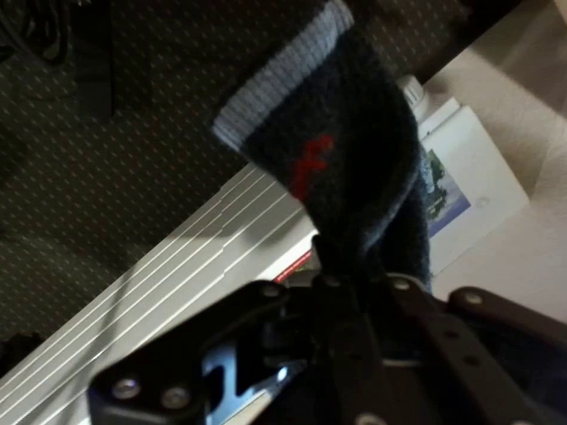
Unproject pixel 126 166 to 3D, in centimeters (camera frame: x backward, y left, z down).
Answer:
(-101.4, 37.1, -10.8)

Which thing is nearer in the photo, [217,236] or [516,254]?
[516,254]

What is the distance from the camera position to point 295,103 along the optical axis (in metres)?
0.14

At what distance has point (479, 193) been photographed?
0.45m

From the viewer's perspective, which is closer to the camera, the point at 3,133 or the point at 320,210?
the point at 320,210

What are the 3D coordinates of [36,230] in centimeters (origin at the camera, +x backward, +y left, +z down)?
(-104.2, 60.2, 4.3)

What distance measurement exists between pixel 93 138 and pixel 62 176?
121 mm

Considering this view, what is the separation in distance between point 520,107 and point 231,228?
438mm

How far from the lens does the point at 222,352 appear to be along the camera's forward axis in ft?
0.32

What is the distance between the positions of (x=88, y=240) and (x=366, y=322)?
3.574ft

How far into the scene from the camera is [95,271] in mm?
1098

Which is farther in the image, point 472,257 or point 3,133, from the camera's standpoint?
point 3,133

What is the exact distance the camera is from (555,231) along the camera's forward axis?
40.7 cm

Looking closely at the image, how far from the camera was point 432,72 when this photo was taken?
1023 millimetres

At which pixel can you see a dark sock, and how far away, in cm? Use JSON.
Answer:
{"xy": [357, 117], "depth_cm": 15.0}

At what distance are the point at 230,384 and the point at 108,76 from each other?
3.008 ft

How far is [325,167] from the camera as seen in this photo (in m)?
0.15

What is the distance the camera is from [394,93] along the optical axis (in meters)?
0.15
